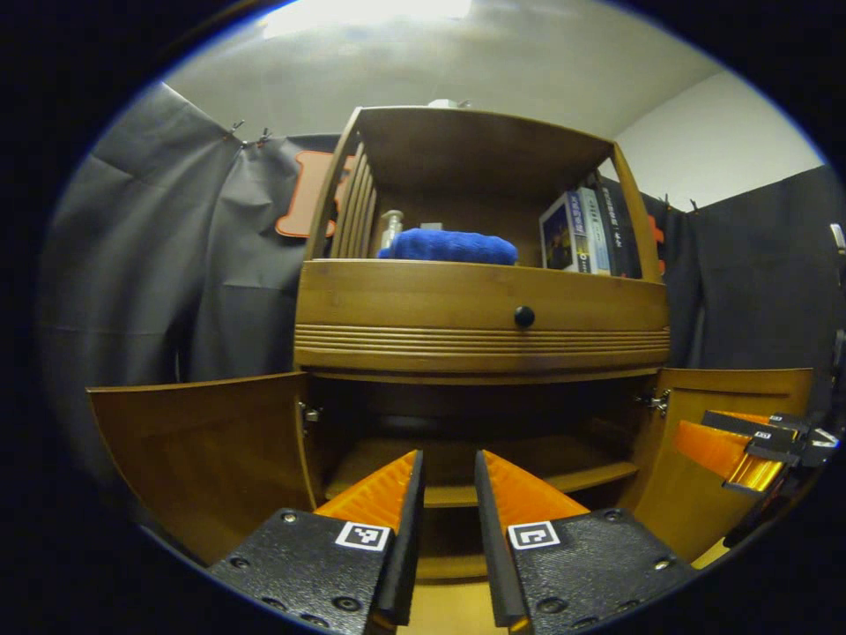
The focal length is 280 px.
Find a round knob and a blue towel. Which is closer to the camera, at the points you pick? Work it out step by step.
Round knob: pixel (523, 314), depth ≈ 31.3 cm
Blue towel: pixel (418, 243), depth ≈ 36.1 cm
Compare the depths: 31.3 < 36.1
Closer to the camera: round knob
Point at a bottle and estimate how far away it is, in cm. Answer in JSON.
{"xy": [394, 214], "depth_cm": 56.7}
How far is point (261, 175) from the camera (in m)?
0.608
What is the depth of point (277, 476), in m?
0.212
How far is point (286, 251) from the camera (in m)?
0.625
